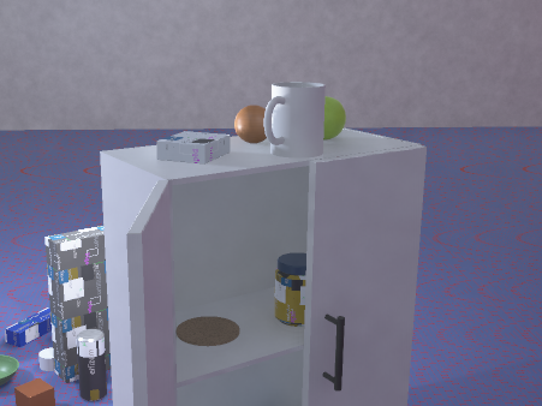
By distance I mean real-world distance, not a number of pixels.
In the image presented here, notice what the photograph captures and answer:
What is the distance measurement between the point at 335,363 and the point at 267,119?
35.7 centimetres

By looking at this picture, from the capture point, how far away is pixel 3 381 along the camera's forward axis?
1.422m

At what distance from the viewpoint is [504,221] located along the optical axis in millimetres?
2641

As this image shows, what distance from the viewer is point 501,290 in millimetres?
2007

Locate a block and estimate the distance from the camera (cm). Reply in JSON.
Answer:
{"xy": [35, 399], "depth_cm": 131.8}

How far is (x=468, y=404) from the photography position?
142.8cm

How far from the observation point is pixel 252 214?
1.193 meters

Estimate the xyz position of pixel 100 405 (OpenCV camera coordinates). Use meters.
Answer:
(-0.330, 0.392, 1.387)

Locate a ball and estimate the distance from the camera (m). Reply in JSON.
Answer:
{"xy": [250, 124], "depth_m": 1.053}

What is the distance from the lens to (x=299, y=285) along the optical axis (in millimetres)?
1079

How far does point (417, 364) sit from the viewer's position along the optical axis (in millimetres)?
1581

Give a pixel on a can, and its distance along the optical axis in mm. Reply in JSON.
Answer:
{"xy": [91, 364], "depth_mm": 1374}

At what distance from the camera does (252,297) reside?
3.968 ft

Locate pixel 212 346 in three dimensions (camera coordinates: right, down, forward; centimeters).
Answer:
(-8.4, 20.5, 103.2)
